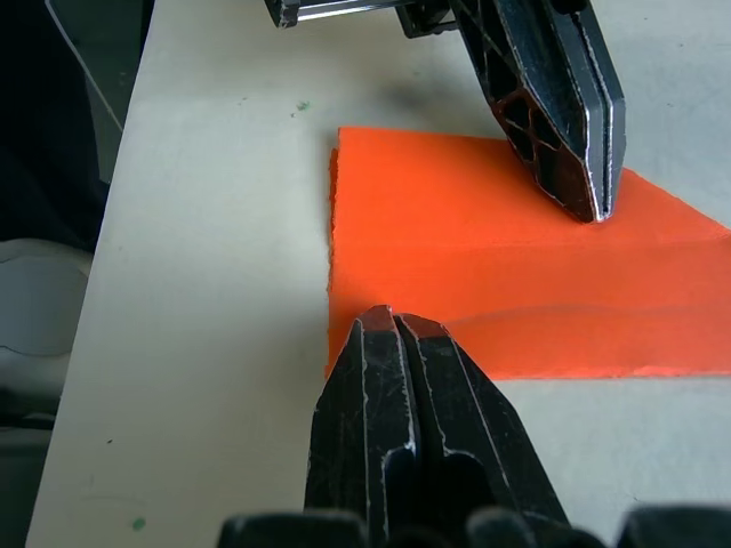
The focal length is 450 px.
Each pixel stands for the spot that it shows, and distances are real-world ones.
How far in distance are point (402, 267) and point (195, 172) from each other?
0.239ft

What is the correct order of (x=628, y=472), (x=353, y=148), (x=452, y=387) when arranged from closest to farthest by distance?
(x=452, y=387), (x=628, y=472), (x=353, y=148)

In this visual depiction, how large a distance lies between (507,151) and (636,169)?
45 mm

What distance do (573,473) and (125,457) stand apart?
0.099 metres

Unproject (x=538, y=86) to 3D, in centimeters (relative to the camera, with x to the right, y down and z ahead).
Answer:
(4.2, -4.5, 10.9)

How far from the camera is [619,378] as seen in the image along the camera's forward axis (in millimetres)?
103

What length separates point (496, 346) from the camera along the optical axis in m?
0.103

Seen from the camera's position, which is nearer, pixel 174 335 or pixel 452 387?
pixel 452 387

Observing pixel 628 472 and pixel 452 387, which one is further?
pixel 628 472

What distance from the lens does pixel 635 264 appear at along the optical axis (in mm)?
115

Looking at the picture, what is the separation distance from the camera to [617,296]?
0.361 ft

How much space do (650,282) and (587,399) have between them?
35mm

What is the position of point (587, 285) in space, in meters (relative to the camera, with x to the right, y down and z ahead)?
(0.056, 0.004, 0.112)

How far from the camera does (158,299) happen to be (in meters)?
0.116

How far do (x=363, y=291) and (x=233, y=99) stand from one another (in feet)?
0.296

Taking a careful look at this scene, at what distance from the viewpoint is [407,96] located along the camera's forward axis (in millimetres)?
154

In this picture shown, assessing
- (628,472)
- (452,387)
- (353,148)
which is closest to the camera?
(452,387)

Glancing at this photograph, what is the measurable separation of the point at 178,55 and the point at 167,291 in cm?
10.0

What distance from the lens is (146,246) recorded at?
0.124 meters

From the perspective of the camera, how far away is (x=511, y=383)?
0.107 meters

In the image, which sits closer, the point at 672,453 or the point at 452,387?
the point at 452,387

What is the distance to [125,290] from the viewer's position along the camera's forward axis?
0.117m

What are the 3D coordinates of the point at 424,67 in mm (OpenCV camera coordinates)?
(21, -73, 159)
